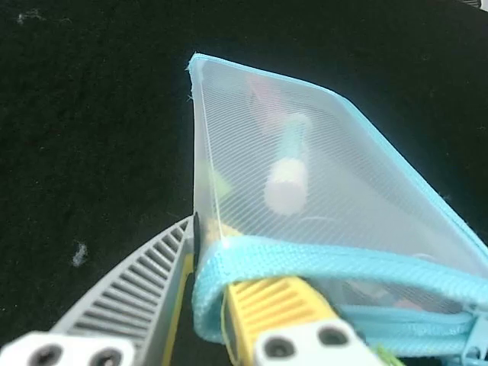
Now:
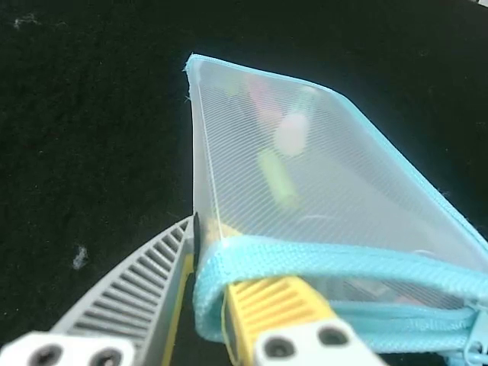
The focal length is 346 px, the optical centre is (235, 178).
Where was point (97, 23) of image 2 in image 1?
[101, 20]
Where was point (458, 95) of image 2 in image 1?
[459, 100]
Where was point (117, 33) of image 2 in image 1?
[120, 31]
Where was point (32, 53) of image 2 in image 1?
[35, 49]
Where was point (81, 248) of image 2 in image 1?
[81, 246]
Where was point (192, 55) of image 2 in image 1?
[195, 54]
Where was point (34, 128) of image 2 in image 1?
[36, 124]
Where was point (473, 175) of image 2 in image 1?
[472, 180]
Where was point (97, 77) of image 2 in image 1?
[100, 74]
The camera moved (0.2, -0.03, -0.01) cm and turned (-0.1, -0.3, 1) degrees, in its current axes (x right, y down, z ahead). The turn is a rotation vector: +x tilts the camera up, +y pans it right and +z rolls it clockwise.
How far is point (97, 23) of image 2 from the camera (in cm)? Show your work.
In image 1: (101, 20)
Lens distortion: small
Corrected for the turn = (101, 20) rotated by (0.1, 0.3, -1) degrees = (100, 22)
Parallax in x = 100 - 97 = 3 px, too small to triangulate
Estimated depth ≈ 27.5 cm
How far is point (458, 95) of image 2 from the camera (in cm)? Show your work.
In image 1: (459, 100)
Lens distortion: small
Corrected for the turn = (459, 100) rotated by (0.1, 0.3, -1) degrees = (460, 95)
Parallax in x = 460 - 458 = 2 px, too small to triangulate
Estimated depth ≈ 34.1 cm
